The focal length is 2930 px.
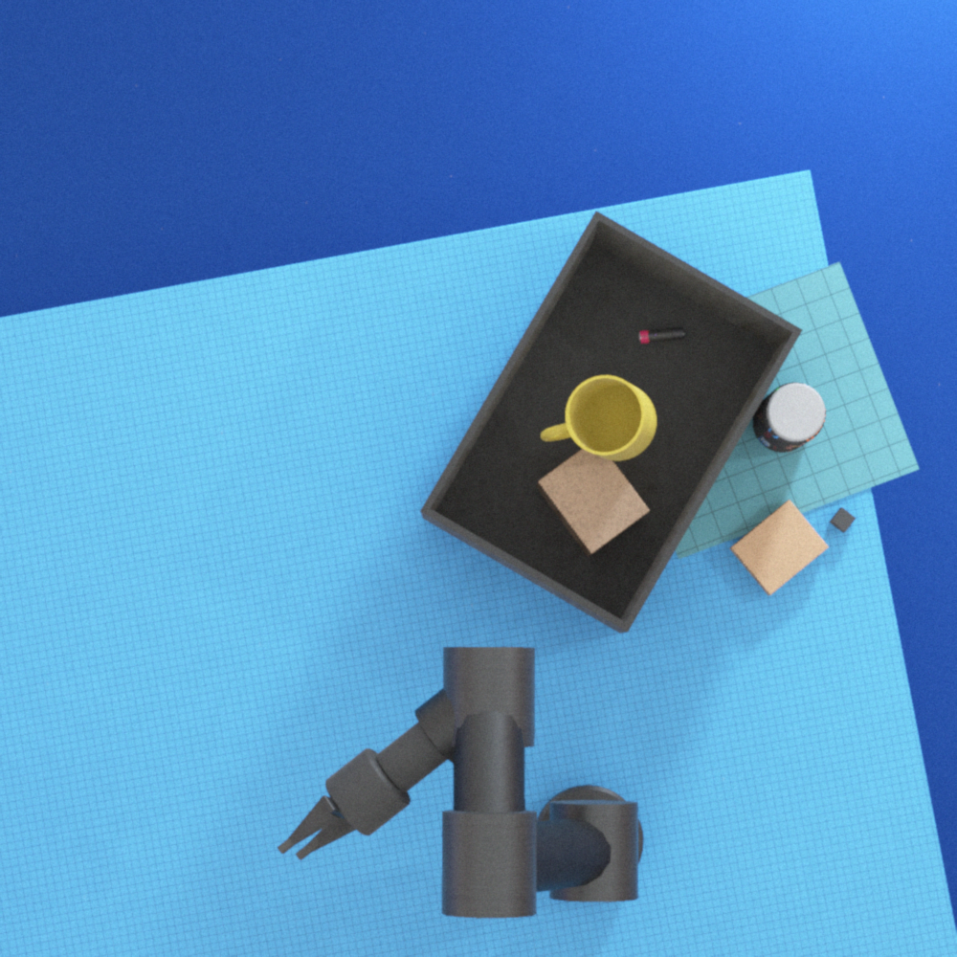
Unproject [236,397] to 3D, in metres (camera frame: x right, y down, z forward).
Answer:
(-0.277, -0.093, 3.352)

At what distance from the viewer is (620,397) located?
10.617 ft

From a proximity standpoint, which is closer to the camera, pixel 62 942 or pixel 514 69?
pixel 62 942

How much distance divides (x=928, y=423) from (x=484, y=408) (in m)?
0.993

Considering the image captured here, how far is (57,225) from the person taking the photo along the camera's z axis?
398.1 centimetres

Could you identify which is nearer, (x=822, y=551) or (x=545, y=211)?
(x=822, y=551)

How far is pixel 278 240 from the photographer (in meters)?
3.980

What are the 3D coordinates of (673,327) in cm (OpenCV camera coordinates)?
(22.2, -17.2, 334.3)

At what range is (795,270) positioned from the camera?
3.362m

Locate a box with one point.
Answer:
(591, 500)

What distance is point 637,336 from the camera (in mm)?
3351

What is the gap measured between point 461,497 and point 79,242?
89.5 cm

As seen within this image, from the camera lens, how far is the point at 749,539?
130.48 inches

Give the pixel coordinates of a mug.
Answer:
[607, 418]

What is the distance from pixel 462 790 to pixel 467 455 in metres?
0.510

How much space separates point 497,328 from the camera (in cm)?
335.7

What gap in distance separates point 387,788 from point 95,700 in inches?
18.71

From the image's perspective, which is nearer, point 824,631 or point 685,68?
point 824,631

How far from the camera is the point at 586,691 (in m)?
3.332
